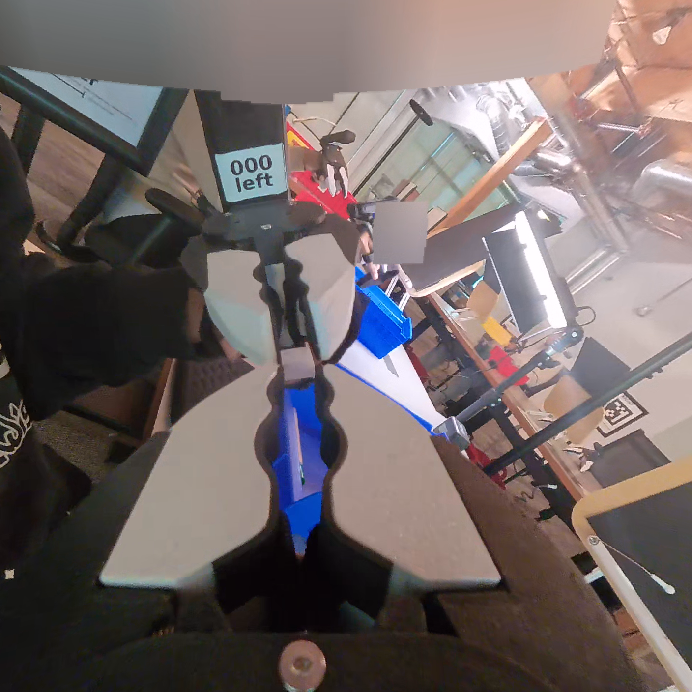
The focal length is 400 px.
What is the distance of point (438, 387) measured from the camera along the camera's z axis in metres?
3.25

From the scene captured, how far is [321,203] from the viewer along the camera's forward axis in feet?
5.66

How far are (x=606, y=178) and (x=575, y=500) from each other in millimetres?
4720

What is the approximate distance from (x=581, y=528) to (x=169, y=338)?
0.65 m

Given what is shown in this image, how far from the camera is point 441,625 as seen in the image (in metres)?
0.06

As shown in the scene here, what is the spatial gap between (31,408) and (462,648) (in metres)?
0.42

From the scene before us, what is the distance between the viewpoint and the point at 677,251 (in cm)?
543.2

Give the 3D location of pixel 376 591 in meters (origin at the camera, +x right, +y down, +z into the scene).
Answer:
(0.005, 0.043, 0.065)

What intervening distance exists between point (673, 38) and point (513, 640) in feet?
18.48

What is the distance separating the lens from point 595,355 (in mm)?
2094

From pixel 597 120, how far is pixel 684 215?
143.7cm

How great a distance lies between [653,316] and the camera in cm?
517.4

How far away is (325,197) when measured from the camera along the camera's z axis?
1.72 m

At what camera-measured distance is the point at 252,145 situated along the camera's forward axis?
0.23 m

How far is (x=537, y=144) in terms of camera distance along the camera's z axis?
219.12 inches

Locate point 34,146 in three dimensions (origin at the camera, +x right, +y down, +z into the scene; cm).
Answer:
(-38.2, -23.9, 47.3)

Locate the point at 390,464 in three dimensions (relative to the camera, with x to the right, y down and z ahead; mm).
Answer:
(9, 27, 86)
